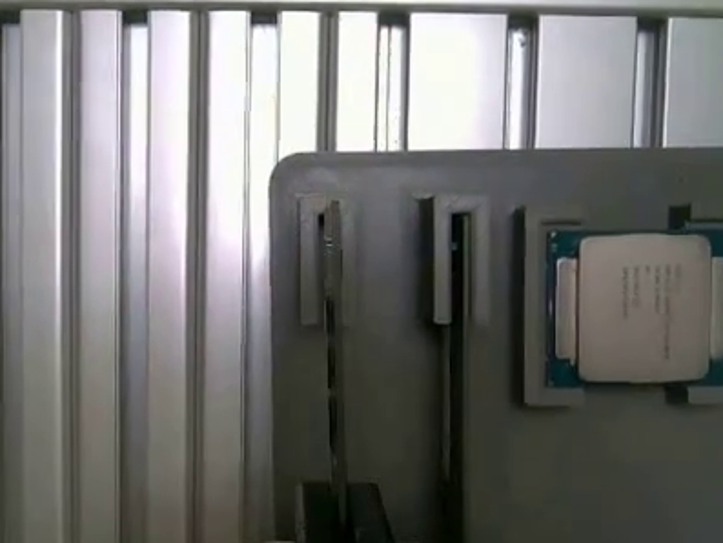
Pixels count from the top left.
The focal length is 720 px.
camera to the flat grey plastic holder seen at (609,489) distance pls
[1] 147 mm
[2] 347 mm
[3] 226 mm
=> 3
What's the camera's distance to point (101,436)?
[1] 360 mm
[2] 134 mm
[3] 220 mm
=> 3
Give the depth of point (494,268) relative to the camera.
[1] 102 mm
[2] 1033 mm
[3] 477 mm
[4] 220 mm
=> 4
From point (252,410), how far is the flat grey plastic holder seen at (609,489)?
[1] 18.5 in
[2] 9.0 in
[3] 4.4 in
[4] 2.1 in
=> 3
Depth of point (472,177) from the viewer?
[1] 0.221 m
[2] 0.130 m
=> 1
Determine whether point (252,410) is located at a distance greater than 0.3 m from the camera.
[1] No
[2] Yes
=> 1
